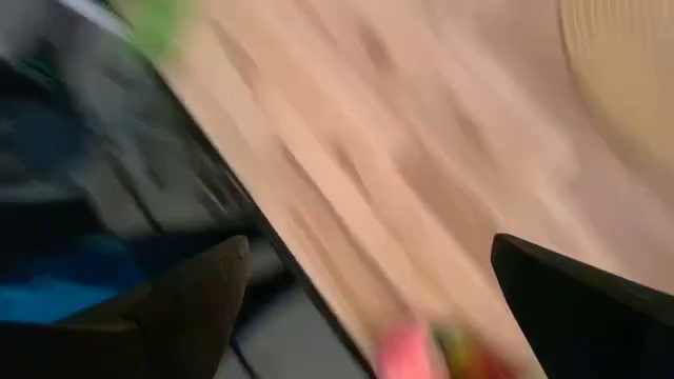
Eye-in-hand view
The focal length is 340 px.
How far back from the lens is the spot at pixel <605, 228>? 28.1 centimeters
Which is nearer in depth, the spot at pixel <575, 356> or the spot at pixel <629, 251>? the spot at pixel <575, 356>
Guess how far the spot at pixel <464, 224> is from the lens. 33.2 centimeters
